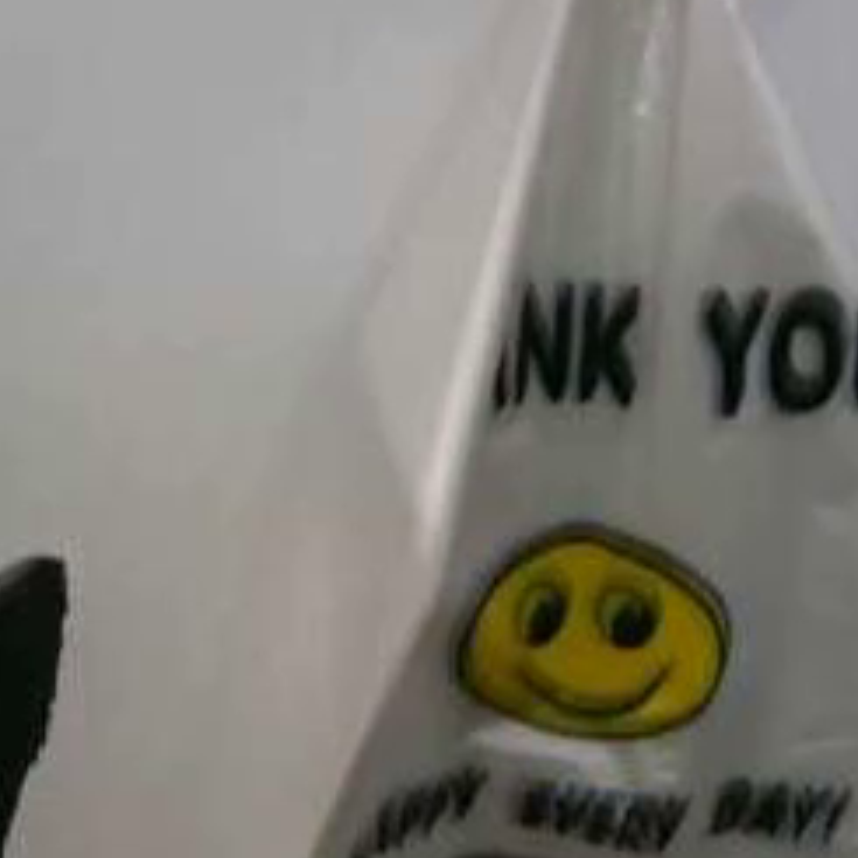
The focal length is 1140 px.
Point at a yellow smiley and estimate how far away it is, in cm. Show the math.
Pixel: (597, 635)
Endpoints: (484, 599), (720, 677)
Size in pixels = sqrt((720 - 484)^2 + (677 - 599)^2) = 249 px
True size: about 9.5 cm
Distance = focal length * true size / size in pixels = 1140 * 9.5 / 249 = 43.5 cm
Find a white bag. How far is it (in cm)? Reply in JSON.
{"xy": [642, 852], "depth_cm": 45.6}
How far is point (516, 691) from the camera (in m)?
0.448
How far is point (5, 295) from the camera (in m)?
0.360
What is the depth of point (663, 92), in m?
0.397
